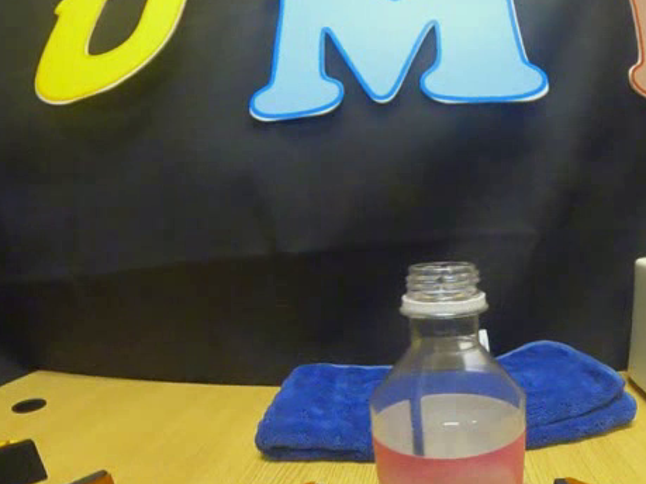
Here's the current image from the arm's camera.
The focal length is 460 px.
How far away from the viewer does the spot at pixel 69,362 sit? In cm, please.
62.3 cm
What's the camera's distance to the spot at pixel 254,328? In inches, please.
21.5 in
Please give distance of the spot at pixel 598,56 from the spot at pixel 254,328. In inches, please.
23.3 in
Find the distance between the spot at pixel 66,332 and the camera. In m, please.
0.618 m
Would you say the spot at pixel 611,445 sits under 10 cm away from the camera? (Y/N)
N
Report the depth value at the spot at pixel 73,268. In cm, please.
61.1 cm
